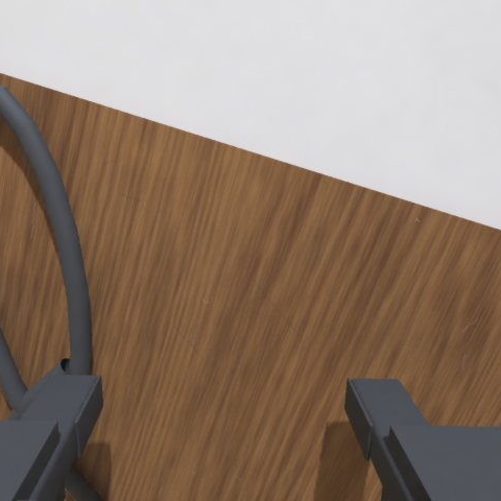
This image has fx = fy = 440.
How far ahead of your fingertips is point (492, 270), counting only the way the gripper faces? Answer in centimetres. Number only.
0.7

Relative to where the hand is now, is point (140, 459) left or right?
left

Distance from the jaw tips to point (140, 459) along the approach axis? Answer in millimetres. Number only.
17

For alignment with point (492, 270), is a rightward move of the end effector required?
Yes

